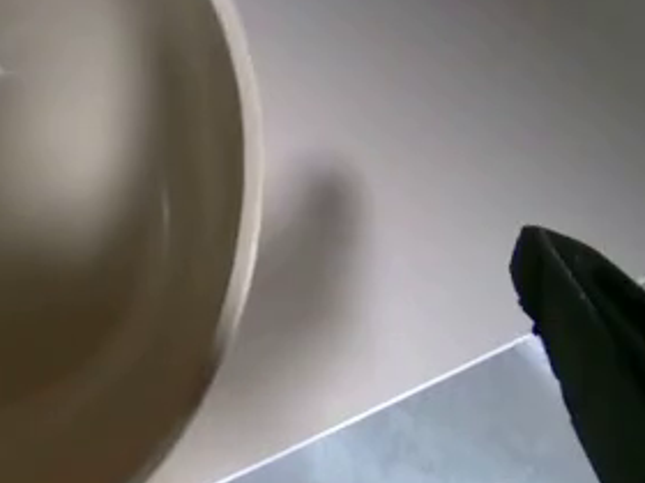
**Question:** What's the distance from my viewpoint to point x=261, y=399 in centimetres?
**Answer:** roughly 21.5 cm

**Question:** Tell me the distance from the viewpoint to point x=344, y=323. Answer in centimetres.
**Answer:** roughly 21.6 cm

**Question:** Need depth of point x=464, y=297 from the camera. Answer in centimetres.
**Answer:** roughly 21.8 cm

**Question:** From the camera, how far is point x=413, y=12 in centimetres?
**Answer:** roughly 22.1 cm

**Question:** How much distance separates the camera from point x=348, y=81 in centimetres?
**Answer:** roughly 22.1 cm

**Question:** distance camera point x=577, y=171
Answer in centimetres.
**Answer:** roughly 21.9 cm

